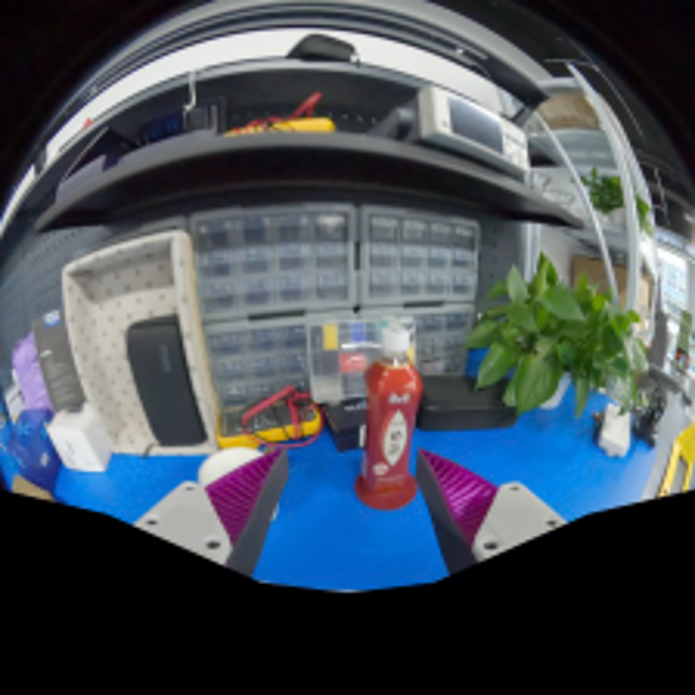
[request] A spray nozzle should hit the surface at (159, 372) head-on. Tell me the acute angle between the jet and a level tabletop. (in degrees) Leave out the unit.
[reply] 3
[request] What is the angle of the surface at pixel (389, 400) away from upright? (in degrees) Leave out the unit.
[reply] 1
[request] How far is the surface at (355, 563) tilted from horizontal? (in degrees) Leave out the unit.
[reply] 0
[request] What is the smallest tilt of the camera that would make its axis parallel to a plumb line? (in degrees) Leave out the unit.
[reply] 69
